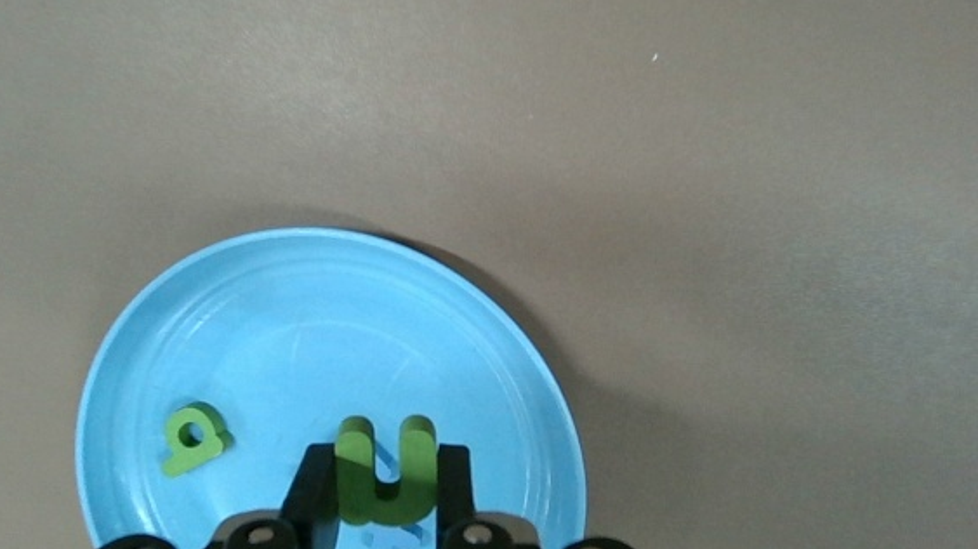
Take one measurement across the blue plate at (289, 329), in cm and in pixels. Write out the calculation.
True size: about 18.2 cm
Opposite edges: (83, 393), (559, 391)
Size in pixels = sqrt((559 - 83)^2 + (393 - 391)^2) = 476 px
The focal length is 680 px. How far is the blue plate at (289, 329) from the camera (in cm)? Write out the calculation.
Distance from the camera = focal length * true size / size in pixels = 680 * 18.2 / 476 = 26.0 cm
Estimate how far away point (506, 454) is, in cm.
25.6
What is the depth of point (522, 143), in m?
0.25
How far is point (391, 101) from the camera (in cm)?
25.3
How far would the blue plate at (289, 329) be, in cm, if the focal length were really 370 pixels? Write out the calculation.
Distance from the camera = focal length * true size / size in pixels = 370 * 18.2 / 476 = 14.1 cm
